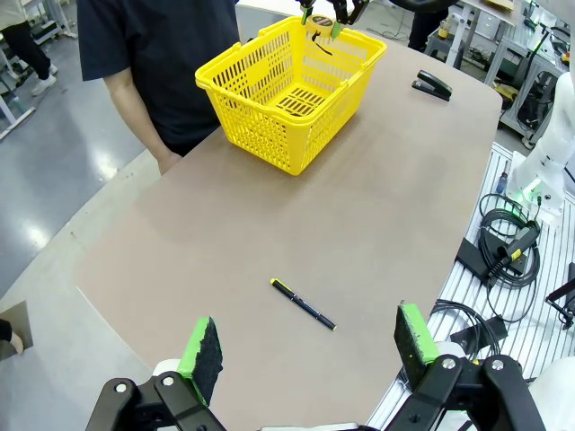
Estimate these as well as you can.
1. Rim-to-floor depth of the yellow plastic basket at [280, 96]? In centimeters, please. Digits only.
18.5
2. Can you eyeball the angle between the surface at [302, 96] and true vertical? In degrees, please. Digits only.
88
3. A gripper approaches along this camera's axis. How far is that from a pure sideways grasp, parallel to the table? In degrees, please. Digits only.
58
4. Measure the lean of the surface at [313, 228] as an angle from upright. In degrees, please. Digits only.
90
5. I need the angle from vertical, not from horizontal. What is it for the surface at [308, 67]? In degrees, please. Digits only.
10
